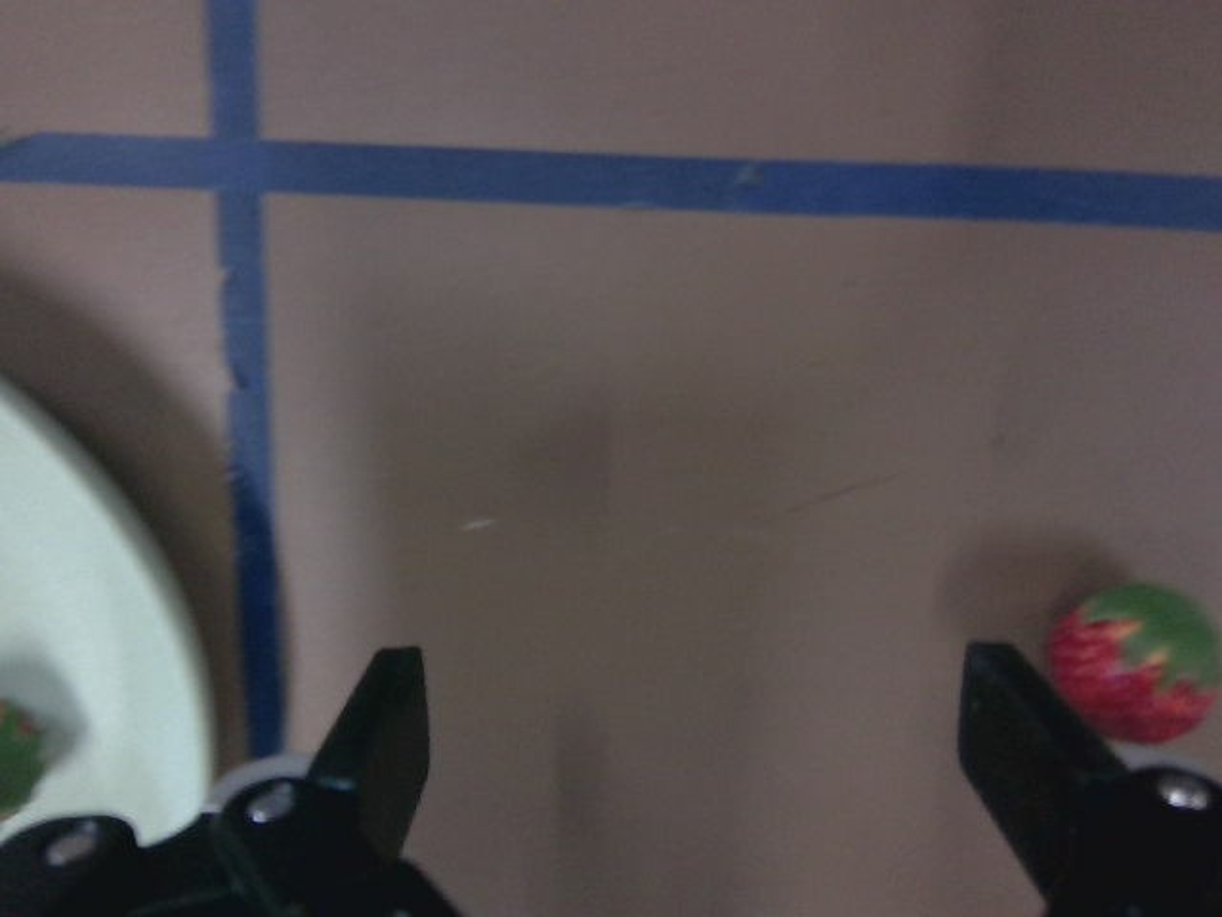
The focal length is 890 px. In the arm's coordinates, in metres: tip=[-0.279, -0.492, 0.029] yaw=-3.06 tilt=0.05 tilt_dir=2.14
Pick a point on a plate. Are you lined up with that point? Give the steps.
Plate: pixel (100, 648)
Where the gripper would land: (679, 594)
Gap right in the image ≈ -0.127 m
Gap up in the image ≈ -0.012 m
Image right, in the arm's axes = (cos(yaw), sin(yaw)) = (cos(-3.06), sin(-3.06)) = (-0.997, -0.082)
Image up, in the arm's axes = (-sin(yaw), cos(yaw)) = (0.082, -0.997)
Move = gap right × image right + gap up × image up = -0.127 × (-0.997, -0.082) + (-0.012) × (0.082, -0.997) = (0.126, 0.022) m
New position = tip + move = (-0.279, -0.492) + (0.126, 0.022) = (-0.153, -0.470) m
Length of the move = √(0.126² + 0.022²) = 0.128 m
Lined up (within 0.02 m)? 0.128 ≥ 0.02, so no
